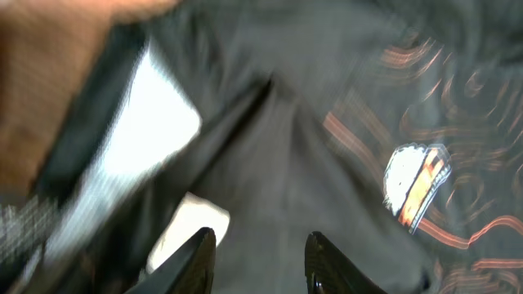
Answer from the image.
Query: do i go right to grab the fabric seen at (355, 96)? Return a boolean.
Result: True
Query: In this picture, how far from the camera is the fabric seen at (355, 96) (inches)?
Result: The camera is separated from the fabric seen at (355, 96) by 6.8 inches.
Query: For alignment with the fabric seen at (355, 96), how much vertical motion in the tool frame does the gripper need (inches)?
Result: The gripper's vertical error to the fabric seen at (355, 96), expressed in its own frame, is 1.0 inches up.
